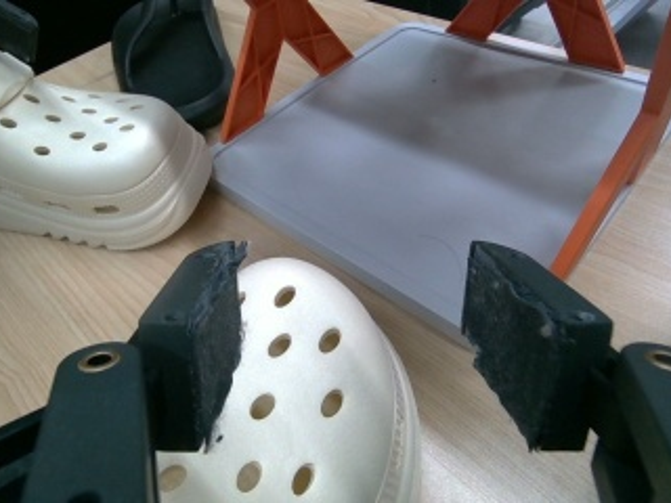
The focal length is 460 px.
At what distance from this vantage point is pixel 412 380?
0.21m

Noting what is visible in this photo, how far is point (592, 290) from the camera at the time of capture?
234mm

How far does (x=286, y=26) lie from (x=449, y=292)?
0.22 metres

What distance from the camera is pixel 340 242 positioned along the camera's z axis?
0.860 ft

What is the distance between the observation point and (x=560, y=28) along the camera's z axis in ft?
1.12

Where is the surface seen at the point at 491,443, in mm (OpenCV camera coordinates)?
(64, 79, 189)

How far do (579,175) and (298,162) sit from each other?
6.85 inches

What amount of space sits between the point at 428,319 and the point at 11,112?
262mm

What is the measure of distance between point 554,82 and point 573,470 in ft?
0.89

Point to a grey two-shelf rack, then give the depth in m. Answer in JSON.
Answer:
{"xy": [428, 147], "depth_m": 0.307}

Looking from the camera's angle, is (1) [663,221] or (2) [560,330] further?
(1) [663,221]

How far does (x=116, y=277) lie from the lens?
27.0cm

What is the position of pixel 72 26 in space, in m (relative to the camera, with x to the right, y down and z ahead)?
(-0.309, -0.265, 0.518)

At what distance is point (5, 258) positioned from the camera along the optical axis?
0.29 m

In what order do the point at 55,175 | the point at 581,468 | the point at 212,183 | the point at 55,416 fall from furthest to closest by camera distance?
the point at 212,183 > the point at 55,175 > the point at 581,468 > the point at 55,416

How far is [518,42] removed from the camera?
0.38m

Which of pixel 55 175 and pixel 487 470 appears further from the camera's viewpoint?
pixel 55 175

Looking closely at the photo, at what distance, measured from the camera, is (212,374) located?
3.01 inches
